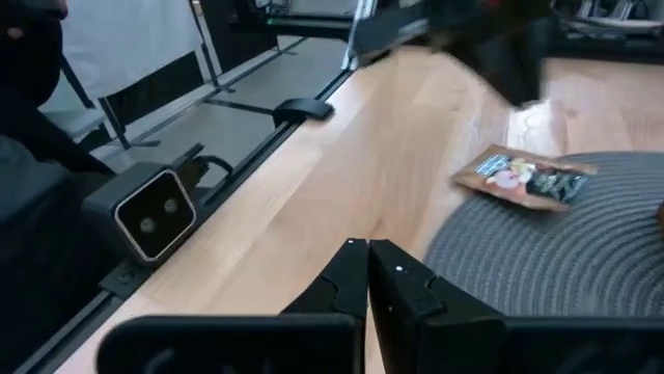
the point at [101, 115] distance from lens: 689 mm
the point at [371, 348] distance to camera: 159 mm
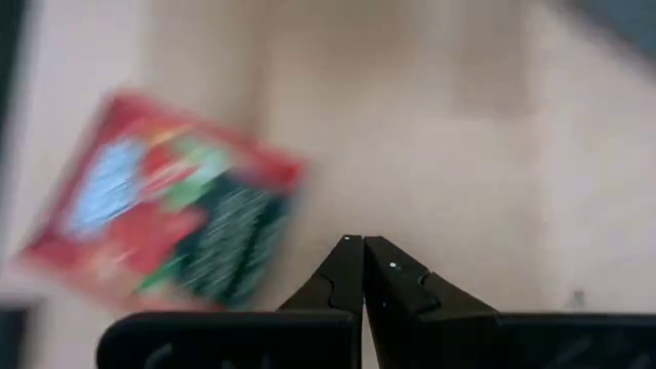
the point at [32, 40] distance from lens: 116 mm
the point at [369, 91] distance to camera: 114 mm
